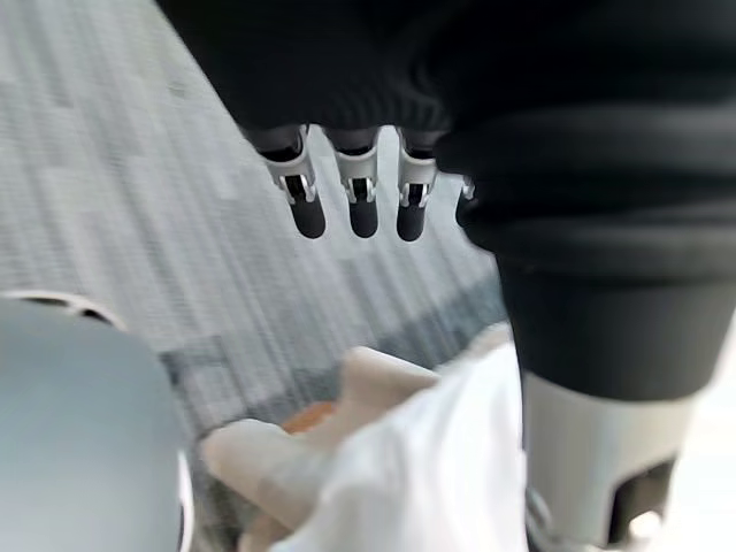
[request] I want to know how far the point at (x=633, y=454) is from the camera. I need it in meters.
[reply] 0.070 meters
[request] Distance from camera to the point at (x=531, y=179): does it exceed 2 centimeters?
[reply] Yes
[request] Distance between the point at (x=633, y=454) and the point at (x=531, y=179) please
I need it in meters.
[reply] 0.059 meters
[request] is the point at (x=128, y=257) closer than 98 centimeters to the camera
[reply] Yes
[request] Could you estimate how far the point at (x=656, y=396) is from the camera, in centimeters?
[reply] 6.5 centimeters
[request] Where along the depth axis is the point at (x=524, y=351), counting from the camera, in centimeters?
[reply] 7.8 centimeters
